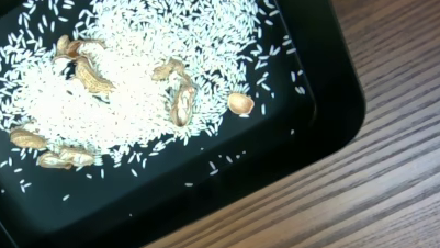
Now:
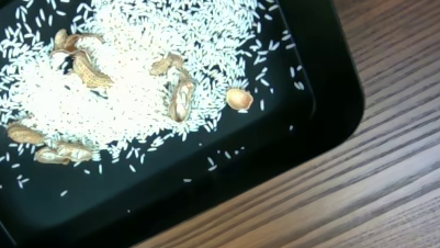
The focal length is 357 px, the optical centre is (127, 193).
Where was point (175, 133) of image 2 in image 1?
[176, 137]
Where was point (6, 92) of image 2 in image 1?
[8, 97]
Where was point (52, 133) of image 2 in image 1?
[54, 138]
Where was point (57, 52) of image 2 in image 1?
[59, 57]
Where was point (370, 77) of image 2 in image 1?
[371, 81]
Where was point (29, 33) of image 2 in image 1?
[31, 39]
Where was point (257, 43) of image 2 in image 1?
[258, 48]
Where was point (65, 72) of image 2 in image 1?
[67, 78]
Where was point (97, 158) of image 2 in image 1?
[99, 163]
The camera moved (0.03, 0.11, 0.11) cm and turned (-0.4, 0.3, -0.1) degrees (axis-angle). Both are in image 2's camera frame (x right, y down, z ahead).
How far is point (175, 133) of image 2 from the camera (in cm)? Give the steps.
Match in image 1: (176, 137)
Lens distortion: small
Corrected for the turn = (176, 137) rotated by (0.4, -0.3, 0.1) degrees = (174, 135)
Shift in y = 135 - 133 = 2 px, too small to triangulate
Depth by eye ≈ 25.2 cm
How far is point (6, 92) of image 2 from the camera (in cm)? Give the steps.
Match in image 1: (8, 97)
Lens distortion: small
Corrected for the turn = (8, 97) rotated by (0.4, -0.3, 0.1) degrees = (6, 94)
Shift in y = 94 - 92 = 2 px, too small to triangulate
Depth by eye ≈ 24.7 cm
